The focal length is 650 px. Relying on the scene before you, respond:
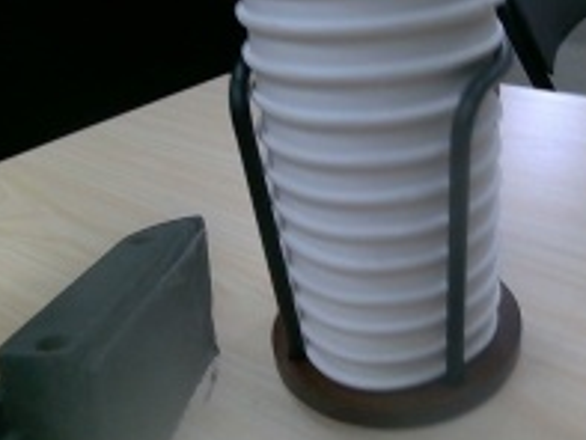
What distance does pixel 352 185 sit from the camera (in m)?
0.202

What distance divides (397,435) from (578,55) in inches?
63.12

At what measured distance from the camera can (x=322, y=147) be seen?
0.200 metres

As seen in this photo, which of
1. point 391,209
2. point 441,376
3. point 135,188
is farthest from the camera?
point 135,188

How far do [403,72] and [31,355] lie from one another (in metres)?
0.139

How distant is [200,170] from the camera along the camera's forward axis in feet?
1.555

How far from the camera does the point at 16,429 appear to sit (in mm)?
72

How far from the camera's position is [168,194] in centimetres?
44.5

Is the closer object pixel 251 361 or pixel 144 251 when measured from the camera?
pixel 144 251

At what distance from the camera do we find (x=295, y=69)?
19.1 cm

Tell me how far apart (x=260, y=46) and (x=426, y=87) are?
2.12 inches

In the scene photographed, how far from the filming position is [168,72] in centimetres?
130.7

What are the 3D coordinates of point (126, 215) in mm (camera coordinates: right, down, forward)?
(-102, -3, 428)

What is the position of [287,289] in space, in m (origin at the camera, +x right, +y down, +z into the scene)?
(-0.001, 0.026, 0.249)

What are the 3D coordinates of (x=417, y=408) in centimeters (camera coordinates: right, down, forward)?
(4.5, 6.9, 23.1)

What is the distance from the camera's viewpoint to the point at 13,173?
20.31 inches

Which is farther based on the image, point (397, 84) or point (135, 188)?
point (135, 188)

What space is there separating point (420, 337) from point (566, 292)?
10.4 centimetres

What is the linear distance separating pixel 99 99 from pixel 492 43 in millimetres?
1151

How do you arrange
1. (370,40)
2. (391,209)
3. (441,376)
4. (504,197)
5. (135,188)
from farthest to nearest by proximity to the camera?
(135,188), (504,197), (441,376), (391,209), (370,40)

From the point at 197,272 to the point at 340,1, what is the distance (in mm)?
109

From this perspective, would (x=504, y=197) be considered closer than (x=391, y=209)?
No

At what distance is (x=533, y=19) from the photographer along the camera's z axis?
28.72 inches
